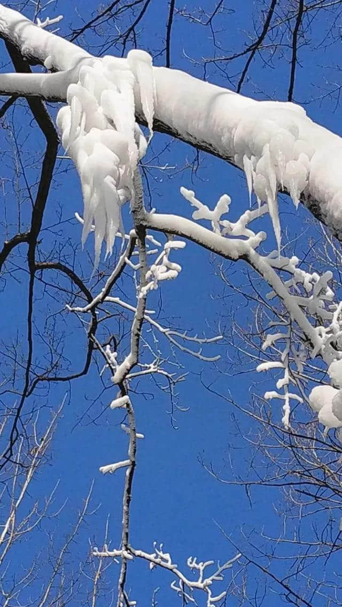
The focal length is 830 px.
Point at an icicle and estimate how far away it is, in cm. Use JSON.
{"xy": [144, 82], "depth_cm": 206.8}
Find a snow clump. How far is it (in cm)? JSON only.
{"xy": [108, 137], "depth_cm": 187.4}
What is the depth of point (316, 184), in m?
1.753
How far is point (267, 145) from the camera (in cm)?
181.8
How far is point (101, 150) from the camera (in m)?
1.852
